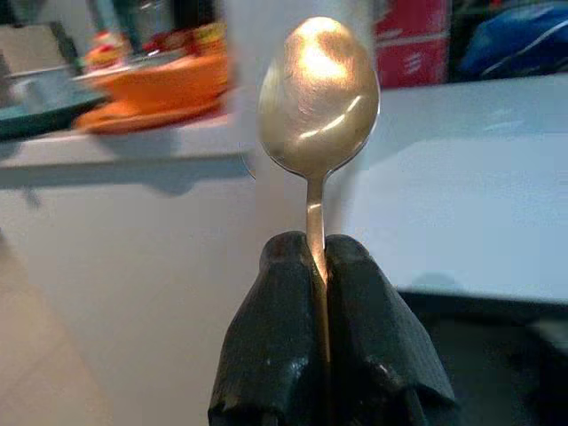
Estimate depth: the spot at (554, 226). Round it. 0.27 m from the camera.
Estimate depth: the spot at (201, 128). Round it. 0.39 m from the camera.
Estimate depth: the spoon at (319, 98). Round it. 0.12 m from the camera.
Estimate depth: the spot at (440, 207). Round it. 0.32 m from the camera.
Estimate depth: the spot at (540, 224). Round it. 0.27 m from the camera.
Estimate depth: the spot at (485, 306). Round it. 0.22 m from the camera.
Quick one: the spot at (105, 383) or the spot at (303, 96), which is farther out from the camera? That would be the spot at (105, 383).
